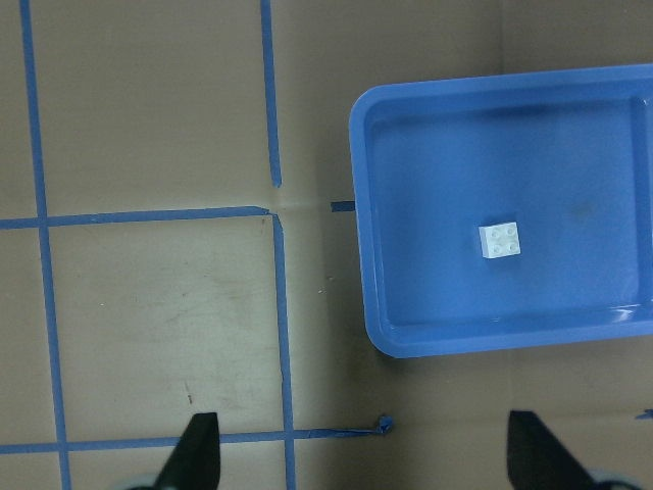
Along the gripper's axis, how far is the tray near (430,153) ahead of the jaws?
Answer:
approximately 34.3 cm
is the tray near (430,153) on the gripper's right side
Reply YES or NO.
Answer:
YES
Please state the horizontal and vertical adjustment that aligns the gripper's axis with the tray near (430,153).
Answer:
right 8.9 cm, up 11.6 cm
